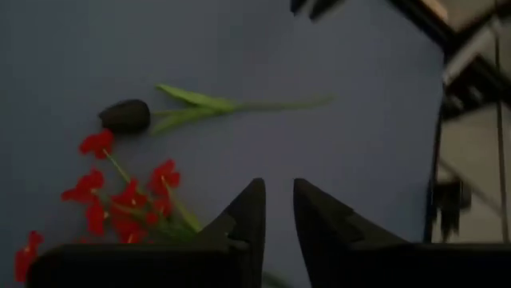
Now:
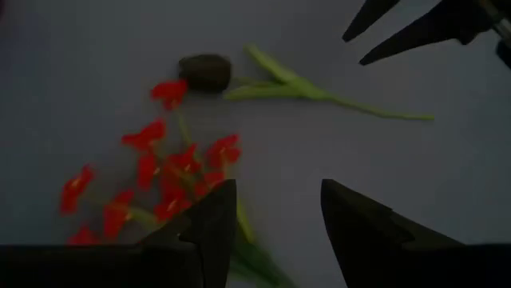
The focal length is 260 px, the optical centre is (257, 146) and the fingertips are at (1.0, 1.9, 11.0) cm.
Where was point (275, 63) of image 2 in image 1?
[184, 91]
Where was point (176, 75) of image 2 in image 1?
[99, 127]
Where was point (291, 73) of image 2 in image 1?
[200, 96]
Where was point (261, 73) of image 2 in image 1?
[177, 102]
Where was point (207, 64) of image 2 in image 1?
[125, 110]
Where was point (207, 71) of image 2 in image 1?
[126, 115]
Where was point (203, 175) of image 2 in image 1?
[150, 204]
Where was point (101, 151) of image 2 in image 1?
[44, 213]
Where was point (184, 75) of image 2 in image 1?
[106, 125]
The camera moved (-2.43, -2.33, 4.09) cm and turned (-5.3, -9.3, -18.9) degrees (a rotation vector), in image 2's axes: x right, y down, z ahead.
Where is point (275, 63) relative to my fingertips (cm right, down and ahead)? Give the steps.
Match in image 1: (184, 91)
Lens distortion: small
Corrected for the turn = (184, 91) rotated by (5.3, 9.3, 18.9) degrees = (251, 53)
Parallax in x = 251 - 275 = -24 px
Pixels from centre = 251 - 257 = -6 px
Depth = (focal length * move right - pixels from centre * move ahead) / parallax = (260 * (-2.43) - (-6) * 4.09) / (-24) = (-631.8 - (-24.54)) / (-24) = -607.26 / (-24) = 25.3 cm
Right of the camera = (x - centre x) * depth / focal length = (275 - 257) * 25.3 / 260 = 1.8 cm
Down from the camera = (y - centre y) * depth / focal length = (63 - 146) * 25.3 / 260 = -8.1 cm
From the fingertips = (right, down, depth) - fingertips = (1.8, -8.1, 25.3) - (1.0, 1.9, 11.0) = (0.8, -10.0, 14.3) cm
Would closing now pinch that exact spot? no
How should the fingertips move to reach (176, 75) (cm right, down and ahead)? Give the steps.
Match in image 1: (99, 127)
Lens distortion: small, but the parallax is too slight for a reliable depth
Depth by eye: about 24.1 cm
Right of the camera = (x - centre x) * depth / focal length = (176 - 257) * 24.1 / 260 = -7.5 cm
Down from the camera = (y - centre y) * depth / focal length = (75 - 146) * 24.1 / 260 = -6.6 cm
From the fingertips = (right, down, depth) - fingertips = (-7.5, -6.6, 24.1) - (1.0, 1.9, 11.0) = (-8.5, -8.5, 13.1) cm
Would closing now pinch that exact spot? no
